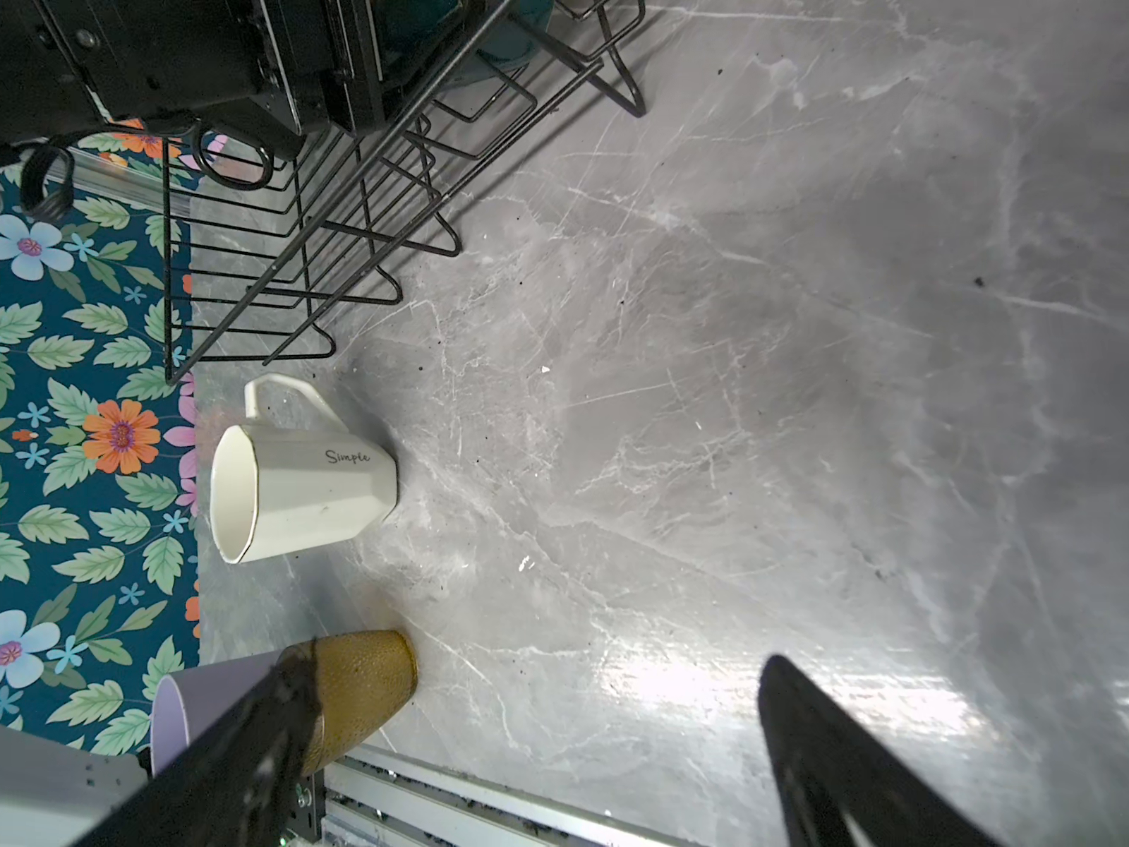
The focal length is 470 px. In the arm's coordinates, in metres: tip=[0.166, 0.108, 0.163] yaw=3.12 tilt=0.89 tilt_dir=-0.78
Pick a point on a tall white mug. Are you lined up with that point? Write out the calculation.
Tall white mug: pixel (303, 489)
Spot straight below the gripper: (760, 557)
Offset right in the image ≈ -0.250 m
Offset up in the image ≈ 0.023 m
Image right, in the arm's axes = (cos(yaw), sin(yaw)) = (cos(3.12), sin(3.12)) = (-1.000, 0.022)
Image up, in the arm's axes = (-sin(yaw), cos(yaw)) = (-0.022, -1.000)
Move = offset right × image right + offset up × image up = -0.250 × (-1.000, 0.022) + 0.023 × (-0.022, -1.000) = (0.249, -0.028) m
Goal = tip + move = (0.166, 0.108) + (0.249, -0.028) = (0.415, 0.080) m
Distance to move = √(0.249² + (-0.028)²) = 0.251 m
Lined up (within 0.02 m)? 0.251 ≥ 0.02, so no
